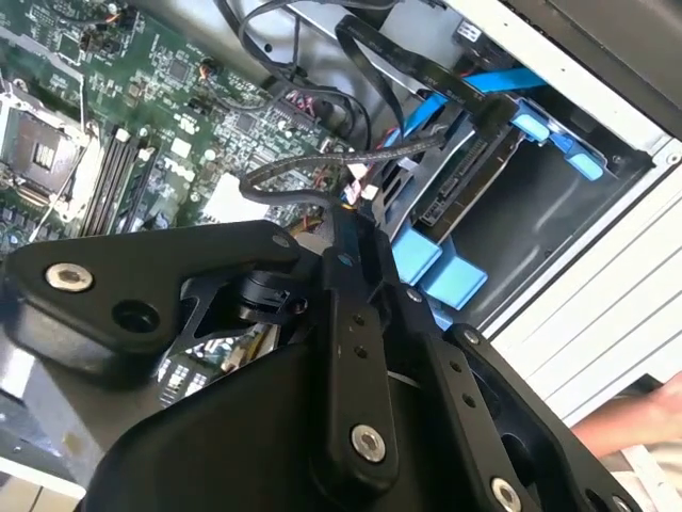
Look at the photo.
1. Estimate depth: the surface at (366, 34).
0.176 meters
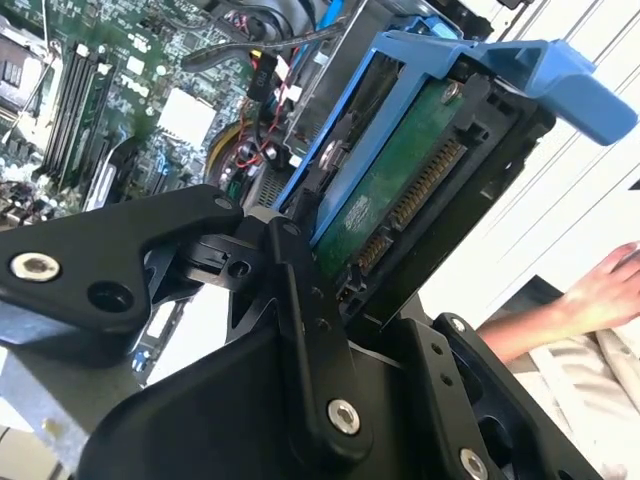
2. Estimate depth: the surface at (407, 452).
0.076 meters
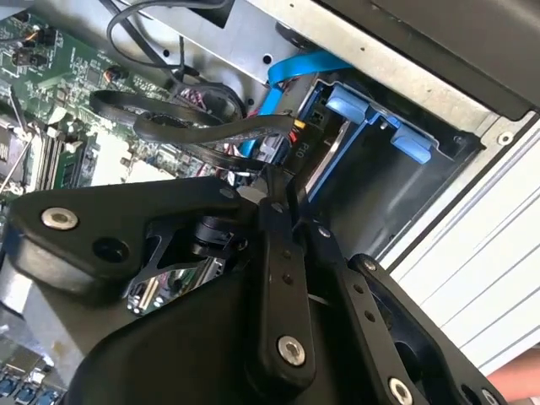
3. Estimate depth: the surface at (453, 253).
0.332 meters
